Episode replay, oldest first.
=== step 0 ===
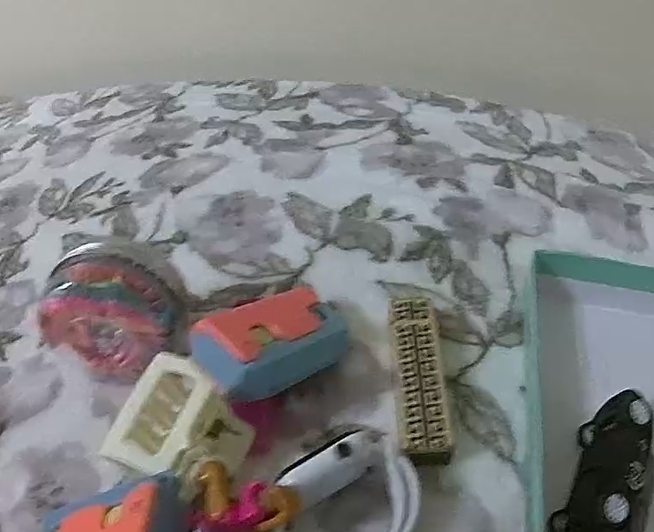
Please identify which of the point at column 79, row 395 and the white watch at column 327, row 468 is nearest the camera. white watch at column 327, row 468
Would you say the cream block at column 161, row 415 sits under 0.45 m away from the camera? yes
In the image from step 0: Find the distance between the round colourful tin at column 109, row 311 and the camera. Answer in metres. 0.214
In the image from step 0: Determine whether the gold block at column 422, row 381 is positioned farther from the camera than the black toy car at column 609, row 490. yes
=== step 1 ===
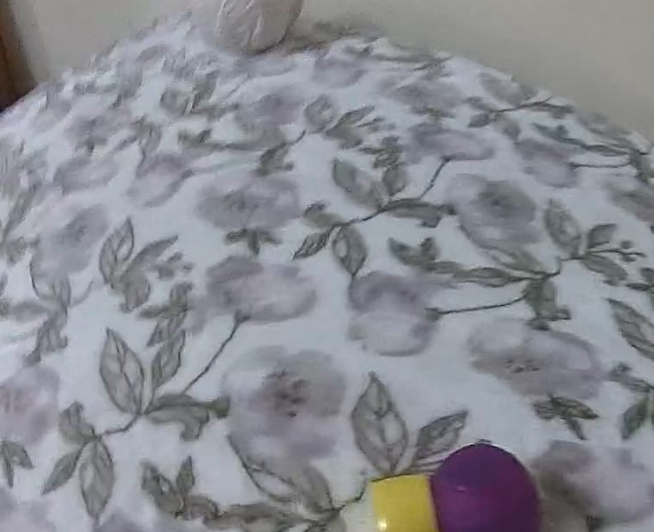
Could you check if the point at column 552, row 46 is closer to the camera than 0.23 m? no
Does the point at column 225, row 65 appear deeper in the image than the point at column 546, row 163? yes
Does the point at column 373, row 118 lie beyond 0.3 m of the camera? yes
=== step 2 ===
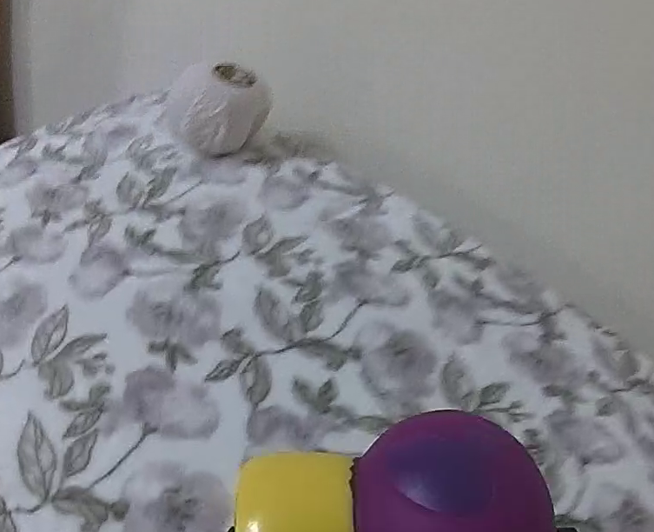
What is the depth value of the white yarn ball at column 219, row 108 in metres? 0.532
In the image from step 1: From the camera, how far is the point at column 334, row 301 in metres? 0.309
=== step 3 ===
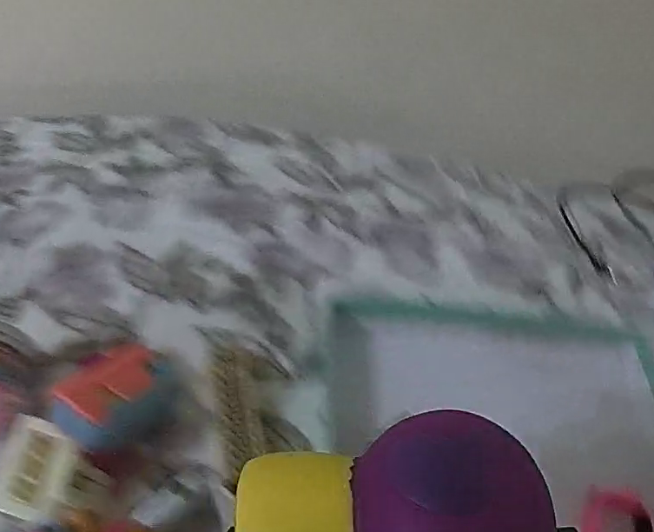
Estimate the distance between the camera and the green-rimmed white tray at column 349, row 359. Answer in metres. 0.313
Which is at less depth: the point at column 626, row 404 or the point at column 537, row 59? point at column 626, row 404
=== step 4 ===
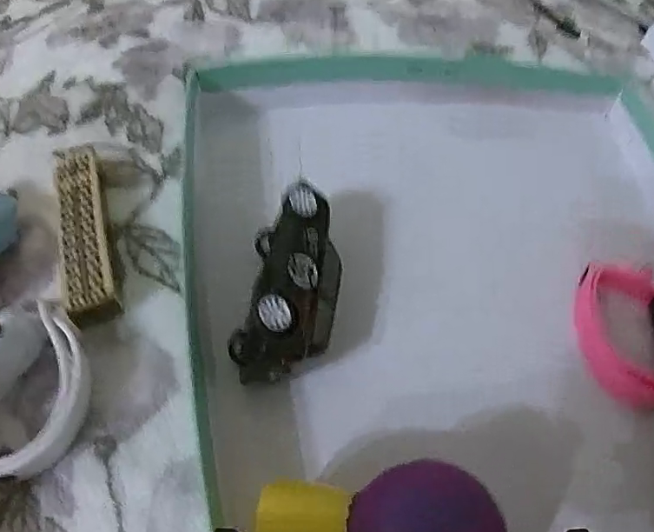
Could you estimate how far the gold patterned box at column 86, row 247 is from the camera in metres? 0.198
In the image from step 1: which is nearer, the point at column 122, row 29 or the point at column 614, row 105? point at column 614, row 105
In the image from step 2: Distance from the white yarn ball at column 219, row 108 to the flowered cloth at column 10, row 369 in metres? 0.325
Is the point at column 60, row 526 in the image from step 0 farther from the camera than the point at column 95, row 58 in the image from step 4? no
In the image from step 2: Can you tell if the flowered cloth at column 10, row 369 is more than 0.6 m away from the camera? no
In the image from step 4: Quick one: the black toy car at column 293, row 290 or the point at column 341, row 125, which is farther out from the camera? point at column 341, row 125
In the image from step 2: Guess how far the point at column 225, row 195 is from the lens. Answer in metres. 0.521
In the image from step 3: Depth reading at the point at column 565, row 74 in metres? 0.460
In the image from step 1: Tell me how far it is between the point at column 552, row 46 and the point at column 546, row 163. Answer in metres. 0.174
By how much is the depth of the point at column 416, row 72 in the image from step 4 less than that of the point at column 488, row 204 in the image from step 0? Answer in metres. 0.072
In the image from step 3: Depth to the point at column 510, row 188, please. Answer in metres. 0.464
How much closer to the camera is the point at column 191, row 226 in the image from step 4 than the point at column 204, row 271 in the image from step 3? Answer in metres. 0.160
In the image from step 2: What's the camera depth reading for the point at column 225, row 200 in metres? 0.514
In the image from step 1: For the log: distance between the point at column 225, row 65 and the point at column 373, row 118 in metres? 0.188
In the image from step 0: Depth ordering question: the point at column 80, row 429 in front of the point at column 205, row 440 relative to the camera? no
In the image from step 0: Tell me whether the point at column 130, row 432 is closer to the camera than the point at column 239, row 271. yes
